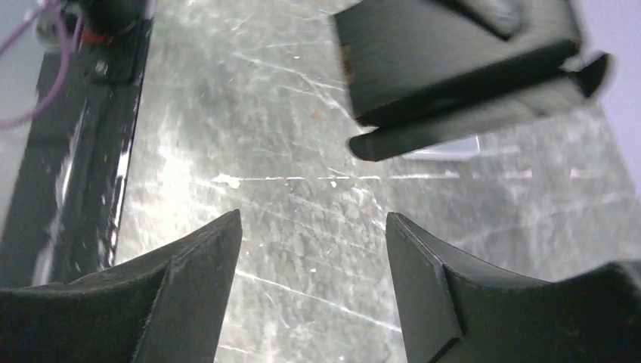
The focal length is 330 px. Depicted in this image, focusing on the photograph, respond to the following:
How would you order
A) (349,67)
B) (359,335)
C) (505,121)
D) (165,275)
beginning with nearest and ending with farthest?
(165,275), (505,121), (349,67), (359,335)

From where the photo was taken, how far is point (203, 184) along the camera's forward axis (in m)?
0.41

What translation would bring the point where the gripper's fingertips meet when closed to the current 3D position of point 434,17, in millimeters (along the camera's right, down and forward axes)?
(71, -117, 47)

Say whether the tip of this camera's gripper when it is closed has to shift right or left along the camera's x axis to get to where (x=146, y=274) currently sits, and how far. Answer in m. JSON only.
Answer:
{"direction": "left", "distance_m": 0.038}

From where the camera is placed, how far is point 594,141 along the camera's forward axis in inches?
19.85

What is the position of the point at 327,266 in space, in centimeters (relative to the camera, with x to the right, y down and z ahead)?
(0.1, 10.3, 39.1)

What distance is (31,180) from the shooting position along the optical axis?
379mm

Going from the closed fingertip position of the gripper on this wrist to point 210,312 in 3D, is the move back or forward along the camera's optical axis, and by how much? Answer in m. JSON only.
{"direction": "back", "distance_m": 0.038}

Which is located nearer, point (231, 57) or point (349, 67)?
point (349, 67)

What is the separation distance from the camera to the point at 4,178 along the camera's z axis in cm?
37.9

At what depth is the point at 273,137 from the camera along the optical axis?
1.447ft

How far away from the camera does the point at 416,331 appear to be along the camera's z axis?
0.10 m

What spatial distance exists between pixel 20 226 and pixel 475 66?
47.4cm

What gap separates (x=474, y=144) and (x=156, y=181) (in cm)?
41.7

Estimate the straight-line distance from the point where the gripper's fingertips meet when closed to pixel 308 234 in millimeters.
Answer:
257

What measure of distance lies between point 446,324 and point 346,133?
0.39 meters

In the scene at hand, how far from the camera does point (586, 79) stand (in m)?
0.17

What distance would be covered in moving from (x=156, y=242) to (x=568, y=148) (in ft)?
1.93

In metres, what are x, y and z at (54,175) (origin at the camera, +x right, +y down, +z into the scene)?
(-0.322, -0.005, 0.384)

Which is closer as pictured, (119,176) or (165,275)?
(165,275)

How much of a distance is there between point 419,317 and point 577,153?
0.53 meters

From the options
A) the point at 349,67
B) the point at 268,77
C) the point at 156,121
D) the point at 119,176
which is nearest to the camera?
the point at 349,67

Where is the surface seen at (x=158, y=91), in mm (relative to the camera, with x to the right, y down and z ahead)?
(-229, -120, 444)

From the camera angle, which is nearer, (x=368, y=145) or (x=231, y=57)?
(x=368, y=145)

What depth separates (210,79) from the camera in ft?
1.51

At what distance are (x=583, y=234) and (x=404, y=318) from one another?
0.46 meters

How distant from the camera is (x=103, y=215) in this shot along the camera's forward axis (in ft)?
1.24
